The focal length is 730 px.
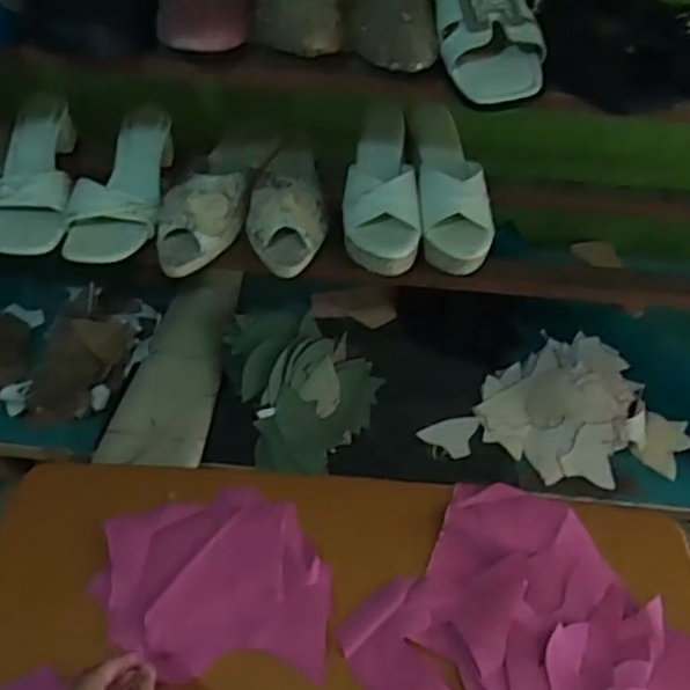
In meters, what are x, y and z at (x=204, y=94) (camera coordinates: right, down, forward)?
(-0.207, -0.369, 1.076)

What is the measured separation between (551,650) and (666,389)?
0.523 m

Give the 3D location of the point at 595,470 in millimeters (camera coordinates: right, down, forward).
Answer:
(321, 161, 935)

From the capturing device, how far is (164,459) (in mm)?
904

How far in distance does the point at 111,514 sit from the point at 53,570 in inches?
3.00

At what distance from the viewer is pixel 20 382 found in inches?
38.30

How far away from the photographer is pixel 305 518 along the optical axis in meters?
0.774

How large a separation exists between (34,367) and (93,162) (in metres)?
0.295

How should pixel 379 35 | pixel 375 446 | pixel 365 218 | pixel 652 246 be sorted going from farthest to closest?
pixel 652 246 > pixel 375 446 > pixel 365 218 > pixel 379 35

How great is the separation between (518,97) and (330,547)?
0.469m

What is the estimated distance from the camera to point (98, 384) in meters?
0.959

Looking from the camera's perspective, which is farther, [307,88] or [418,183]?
[418,183]

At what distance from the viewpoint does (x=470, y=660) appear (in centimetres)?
68.9

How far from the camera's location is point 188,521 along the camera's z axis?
2.525 ft

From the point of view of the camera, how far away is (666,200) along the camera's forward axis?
111.8 cm

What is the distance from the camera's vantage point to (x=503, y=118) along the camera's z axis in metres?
1.153

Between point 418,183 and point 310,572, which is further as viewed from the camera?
point 418,183

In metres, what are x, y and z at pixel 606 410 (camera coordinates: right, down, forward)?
(0.332, 0.083, 0.930)

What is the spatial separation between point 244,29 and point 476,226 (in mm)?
315

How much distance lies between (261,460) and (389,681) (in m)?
0.326

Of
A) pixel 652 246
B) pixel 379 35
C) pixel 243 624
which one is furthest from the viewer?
pixel 652 246

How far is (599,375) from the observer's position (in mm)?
939

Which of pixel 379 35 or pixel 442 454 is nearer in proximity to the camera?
pixel 379 35
